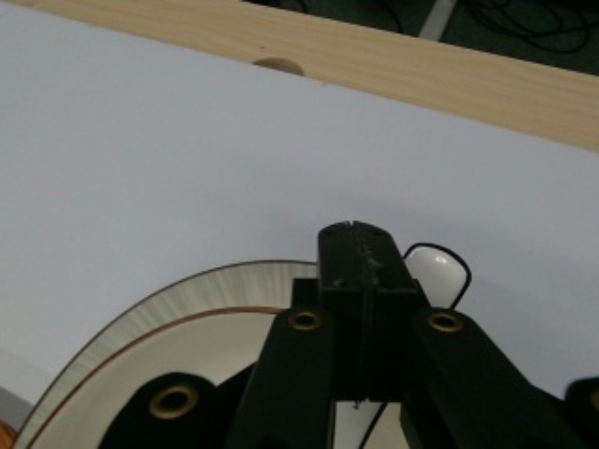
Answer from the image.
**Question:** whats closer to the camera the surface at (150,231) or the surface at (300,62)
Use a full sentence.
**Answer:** Between the surface at (150,231) and the surface at (300,62), the one closer to the camera is the surface at (150,231).

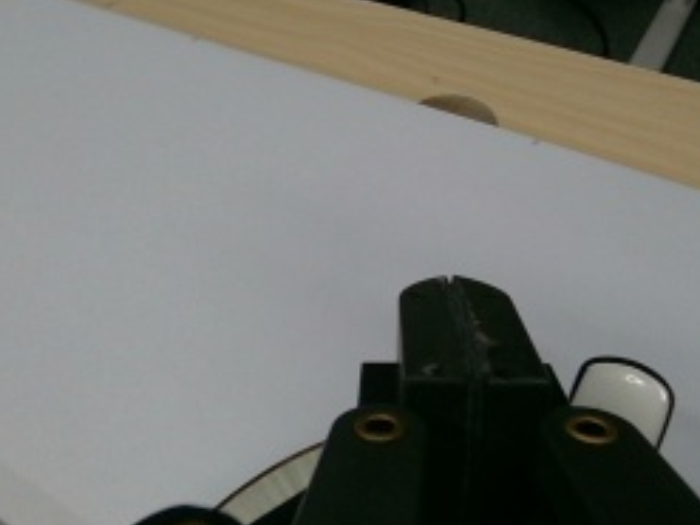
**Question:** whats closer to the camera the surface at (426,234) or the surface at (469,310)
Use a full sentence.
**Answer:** Between the surface at (426,234) and the surface at (469,310), the one closer to the camera is the surface at (469,310).

